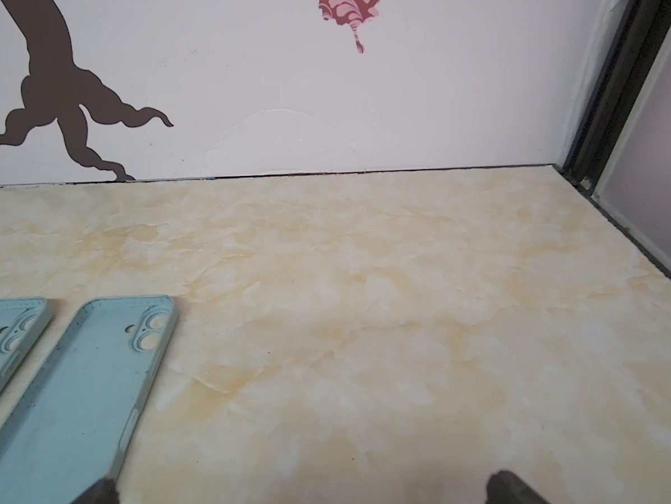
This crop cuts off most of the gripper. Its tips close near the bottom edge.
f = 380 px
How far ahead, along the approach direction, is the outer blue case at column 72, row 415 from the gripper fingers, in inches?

4.1 in

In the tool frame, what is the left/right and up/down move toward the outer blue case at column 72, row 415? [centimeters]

Left 13.2 cm, then down 7.8 cm

